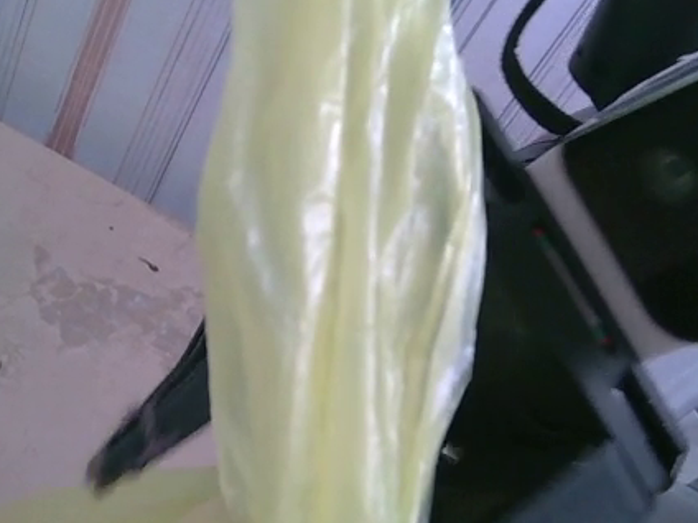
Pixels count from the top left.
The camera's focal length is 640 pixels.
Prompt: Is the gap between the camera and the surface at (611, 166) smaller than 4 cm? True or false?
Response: false

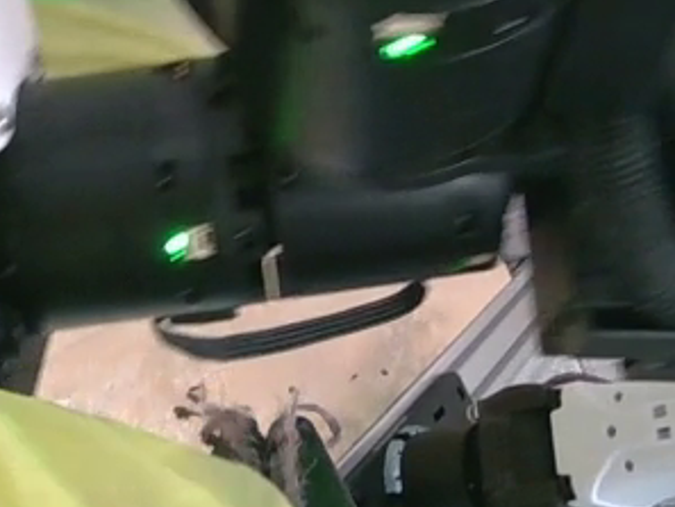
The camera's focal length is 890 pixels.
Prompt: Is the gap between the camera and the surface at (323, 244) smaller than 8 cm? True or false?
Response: false

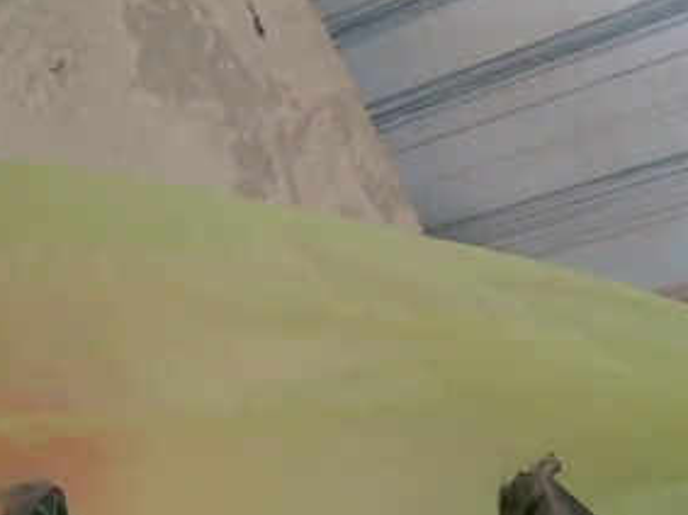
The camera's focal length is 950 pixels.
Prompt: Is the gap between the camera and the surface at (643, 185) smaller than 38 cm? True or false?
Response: false

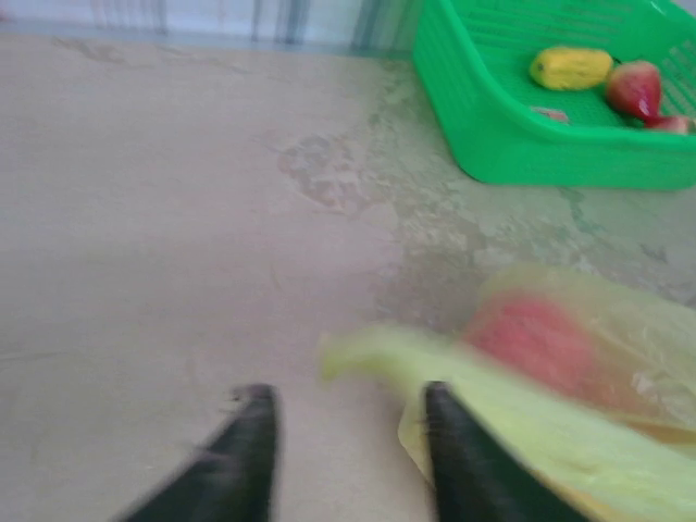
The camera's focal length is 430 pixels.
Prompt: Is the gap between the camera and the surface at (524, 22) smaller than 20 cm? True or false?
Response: false

